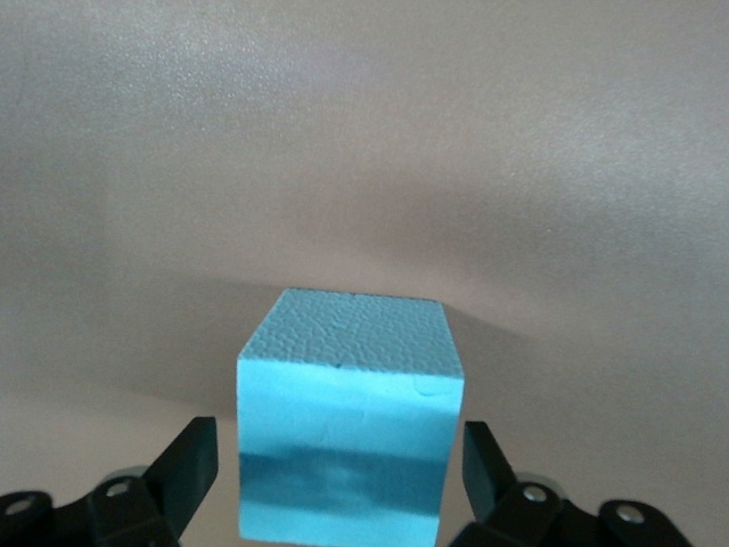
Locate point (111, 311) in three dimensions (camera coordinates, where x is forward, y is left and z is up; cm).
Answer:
(17.6, 10.3, -1.3)

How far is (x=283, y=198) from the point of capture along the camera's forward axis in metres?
0.16

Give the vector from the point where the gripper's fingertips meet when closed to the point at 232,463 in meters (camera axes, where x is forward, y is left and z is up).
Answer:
(0.031, 0.050, -0.020)

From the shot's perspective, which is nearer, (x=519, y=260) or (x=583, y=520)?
(x=583, y=520)

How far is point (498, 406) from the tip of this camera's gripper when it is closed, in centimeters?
6.7

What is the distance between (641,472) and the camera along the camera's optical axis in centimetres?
18.8

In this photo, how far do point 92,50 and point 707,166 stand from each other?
21.4 cm

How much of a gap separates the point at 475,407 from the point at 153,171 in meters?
0.15

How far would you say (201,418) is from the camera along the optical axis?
14.6 cm

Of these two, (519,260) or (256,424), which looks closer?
(256,424)

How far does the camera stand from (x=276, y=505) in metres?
0.13

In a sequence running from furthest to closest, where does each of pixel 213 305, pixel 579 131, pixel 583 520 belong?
1. pixel 213 305
2. pixel 579 131
3. pixel 583 520

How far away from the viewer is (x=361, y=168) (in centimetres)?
15.6

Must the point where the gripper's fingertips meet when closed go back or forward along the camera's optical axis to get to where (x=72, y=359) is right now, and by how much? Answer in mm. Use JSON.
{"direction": "forward", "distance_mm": 19}

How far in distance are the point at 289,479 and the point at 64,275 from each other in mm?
124

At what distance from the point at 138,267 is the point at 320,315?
7.9 cm

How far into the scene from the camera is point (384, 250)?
164 millimetres

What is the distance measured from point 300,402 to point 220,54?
0.12 metres

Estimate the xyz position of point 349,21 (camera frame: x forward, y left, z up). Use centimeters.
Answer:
(14.2, 0.6, 8.3)

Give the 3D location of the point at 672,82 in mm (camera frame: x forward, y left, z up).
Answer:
(144, -100, 64)

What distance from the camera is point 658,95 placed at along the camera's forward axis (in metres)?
0.14

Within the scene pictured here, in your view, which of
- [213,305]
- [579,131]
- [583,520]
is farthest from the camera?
[213,305]

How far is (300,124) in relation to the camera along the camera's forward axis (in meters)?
0.15

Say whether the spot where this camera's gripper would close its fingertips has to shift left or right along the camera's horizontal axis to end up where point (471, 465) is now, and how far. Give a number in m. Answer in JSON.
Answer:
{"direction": "right", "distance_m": 0.043}

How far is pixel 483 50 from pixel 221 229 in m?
0.11

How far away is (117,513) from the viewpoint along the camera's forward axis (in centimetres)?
9.5

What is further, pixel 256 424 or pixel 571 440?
pixel 571 440
